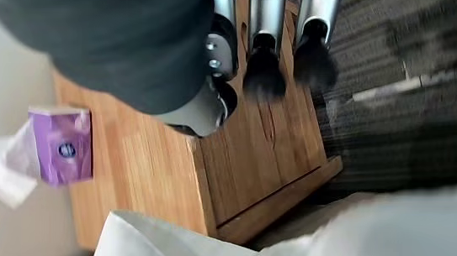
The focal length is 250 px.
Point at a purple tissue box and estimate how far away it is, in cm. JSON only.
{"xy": [61, 128], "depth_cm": 37.7}
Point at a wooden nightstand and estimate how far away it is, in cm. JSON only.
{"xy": [225, 185], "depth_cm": 36.3}
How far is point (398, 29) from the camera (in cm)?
59.1
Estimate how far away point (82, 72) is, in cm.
6.5
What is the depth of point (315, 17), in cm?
11.4
